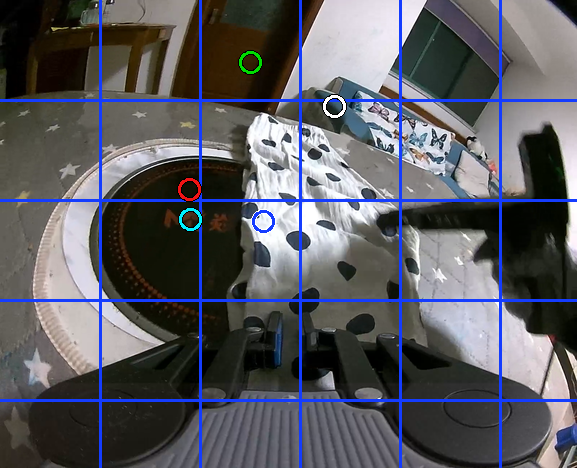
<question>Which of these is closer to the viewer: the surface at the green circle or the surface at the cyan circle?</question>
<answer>The surface at the cyan circle.</answer>
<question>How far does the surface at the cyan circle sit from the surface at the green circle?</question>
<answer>225.0 cm.</answer>
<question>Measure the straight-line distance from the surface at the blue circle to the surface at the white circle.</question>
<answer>151.9 cm.</answer>
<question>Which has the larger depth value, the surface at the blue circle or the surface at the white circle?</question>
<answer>The surface at the white circle.</answer>
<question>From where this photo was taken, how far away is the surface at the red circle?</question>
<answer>24.5 cm.</answer>
